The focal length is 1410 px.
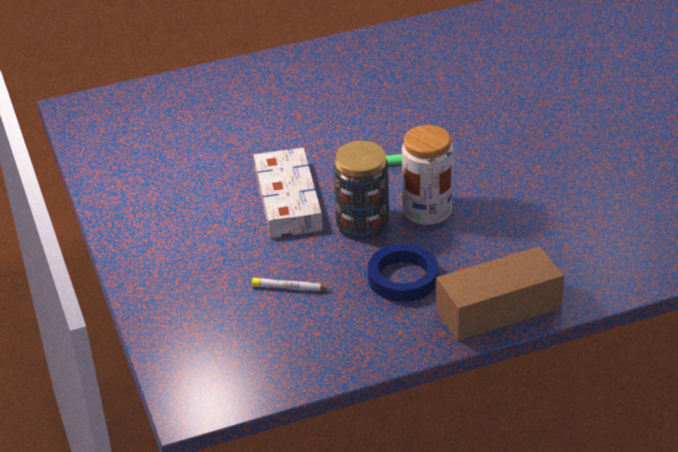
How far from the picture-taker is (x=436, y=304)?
6.896 ft

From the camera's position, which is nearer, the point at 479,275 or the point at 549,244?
the point at 479,275

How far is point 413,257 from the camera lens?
2.188 meters

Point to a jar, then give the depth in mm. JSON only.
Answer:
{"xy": [361, 189], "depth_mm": 2178}

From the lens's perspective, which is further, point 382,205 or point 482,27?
point 482,27

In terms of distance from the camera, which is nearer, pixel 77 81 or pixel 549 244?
pixel 549 244

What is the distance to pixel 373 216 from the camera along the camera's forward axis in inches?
87.23

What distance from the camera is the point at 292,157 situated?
7.740 feet

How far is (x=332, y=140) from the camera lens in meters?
2.457

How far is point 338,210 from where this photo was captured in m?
2.230

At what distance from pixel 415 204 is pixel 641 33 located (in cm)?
72.1

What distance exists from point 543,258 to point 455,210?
240mm

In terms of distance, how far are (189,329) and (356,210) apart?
0.324m

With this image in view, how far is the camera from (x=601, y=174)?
92.67 inches

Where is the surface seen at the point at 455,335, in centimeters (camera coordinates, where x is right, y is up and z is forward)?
(16.9, -16.0, 206.2)

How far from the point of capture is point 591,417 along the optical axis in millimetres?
2933

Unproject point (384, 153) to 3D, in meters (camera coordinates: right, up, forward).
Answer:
(0.071, 0.112, 2.189)

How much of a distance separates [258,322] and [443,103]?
2.102 ft
